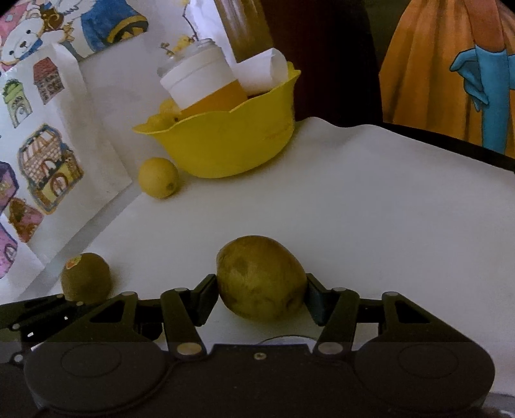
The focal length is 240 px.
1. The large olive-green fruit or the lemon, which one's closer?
The large olive-green fruit.
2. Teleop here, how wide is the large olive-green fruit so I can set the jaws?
49 mm.
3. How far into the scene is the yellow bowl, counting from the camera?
236 mm.
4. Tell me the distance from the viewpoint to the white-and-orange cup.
225 mm.
